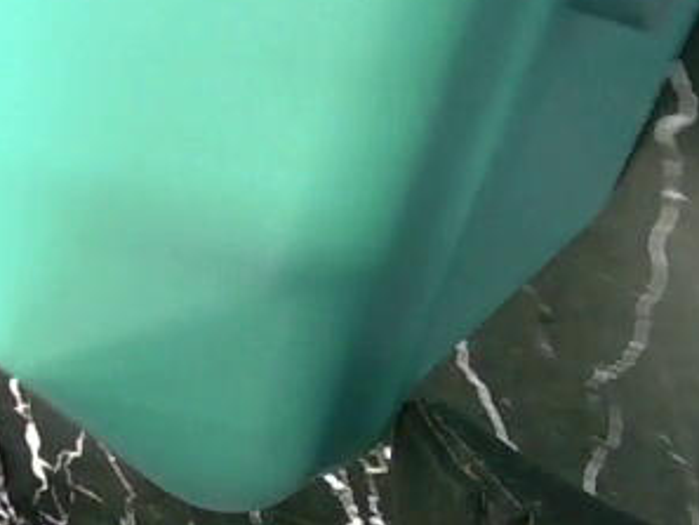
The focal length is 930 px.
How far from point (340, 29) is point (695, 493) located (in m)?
0.20

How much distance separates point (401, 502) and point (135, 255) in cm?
5.7

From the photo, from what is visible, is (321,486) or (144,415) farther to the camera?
(321,486)

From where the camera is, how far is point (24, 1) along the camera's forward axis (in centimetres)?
11.9

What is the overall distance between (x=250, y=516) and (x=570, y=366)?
0.15 metres

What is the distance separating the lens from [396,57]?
0.332 ft

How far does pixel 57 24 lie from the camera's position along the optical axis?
11.8cm

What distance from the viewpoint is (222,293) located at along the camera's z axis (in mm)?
116

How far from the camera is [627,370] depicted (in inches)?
10.16

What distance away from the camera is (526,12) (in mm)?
107

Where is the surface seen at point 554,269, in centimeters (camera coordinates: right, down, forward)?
(5.5, 0.2, 26.0)

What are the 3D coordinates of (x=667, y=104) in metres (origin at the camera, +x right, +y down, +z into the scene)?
(0.075, -0.037, 0.233)

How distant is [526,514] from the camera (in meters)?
0.10

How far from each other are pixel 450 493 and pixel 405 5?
5.7 cm

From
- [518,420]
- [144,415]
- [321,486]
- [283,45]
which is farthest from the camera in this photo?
[321,486]

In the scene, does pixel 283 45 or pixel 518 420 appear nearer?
pixel 283 45

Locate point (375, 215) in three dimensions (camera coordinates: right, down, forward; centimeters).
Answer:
(0.3, -0.5, 10.9)

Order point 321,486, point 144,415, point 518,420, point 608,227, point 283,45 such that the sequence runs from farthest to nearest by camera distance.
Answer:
1. point 321,486
2. point 518,420
3. point 608,227
4. point 144,415
5. point 283,45

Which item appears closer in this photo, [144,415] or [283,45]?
[283,45]

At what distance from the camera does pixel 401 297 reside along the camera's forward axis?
0.12m

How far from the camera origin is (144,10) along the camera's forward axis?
11.0 centimetres

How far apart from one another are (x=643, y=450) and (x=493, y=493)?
17.5cm

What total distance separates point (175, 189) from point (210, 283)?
0.50 inches
